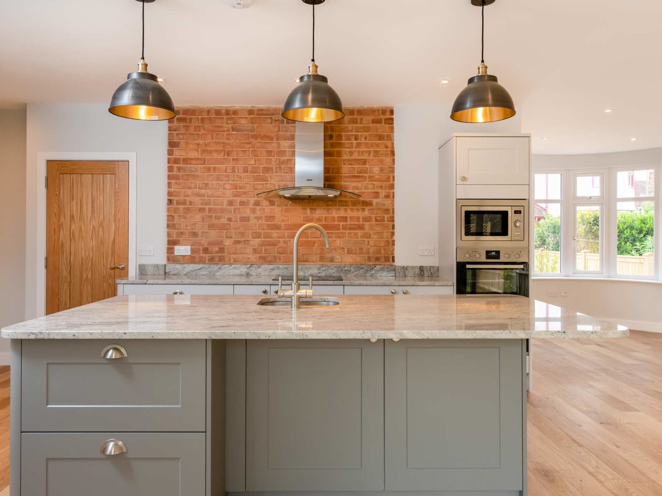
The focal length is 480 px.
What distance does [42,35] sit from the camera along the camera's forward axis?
295cm

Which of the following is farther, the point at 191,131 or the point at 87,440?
the point at 191,131

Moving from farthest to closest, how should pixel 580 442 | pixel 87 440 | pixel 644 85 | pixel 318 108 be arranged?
pixel 644 85 → pixel 580 442 → pixel 318 108 → pixel 87 440

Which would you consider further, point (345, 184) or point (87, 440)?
point (345, 184)

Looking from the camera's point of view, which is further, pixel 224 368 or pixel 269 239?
pixel 269 239

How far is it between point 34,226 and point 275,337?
3856mm

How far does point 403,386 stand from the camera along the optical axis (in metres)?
1.96

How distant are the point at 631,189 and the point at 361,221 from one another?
15.0 ft

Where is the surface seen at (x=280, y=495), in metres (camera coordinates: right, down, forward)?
(-0.21, 1.05, 2.05)

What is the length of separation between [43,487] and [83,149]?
351cm

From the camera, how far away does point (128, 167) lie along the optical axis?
4461 mm

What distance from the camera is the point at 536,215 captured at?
7.17 meters

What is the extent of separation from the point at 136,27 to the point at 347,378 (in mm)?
2378

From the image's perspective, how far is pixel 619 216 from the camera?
6.84 metres

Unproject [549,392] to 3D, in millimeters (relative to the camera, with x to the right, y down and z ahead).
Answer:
(1764, 1166, 3903)

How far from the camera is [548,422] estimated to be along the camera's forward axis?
3.25 meters

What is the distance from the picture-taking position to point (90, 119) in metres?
4.43

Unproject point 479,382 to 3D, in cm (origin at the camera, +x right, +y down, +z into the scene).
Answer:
(60, 54, 195)

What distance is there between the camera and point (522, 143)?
3900 mm

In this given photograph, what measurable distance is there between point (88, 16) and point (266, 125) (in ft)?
6.43

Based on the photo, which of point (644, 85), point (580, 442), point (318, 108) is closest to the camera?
point (318, 108)

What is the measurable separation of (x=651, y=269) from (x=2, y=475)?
7418 millimetres

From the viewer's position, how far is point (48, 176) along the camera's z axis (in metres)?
4.43
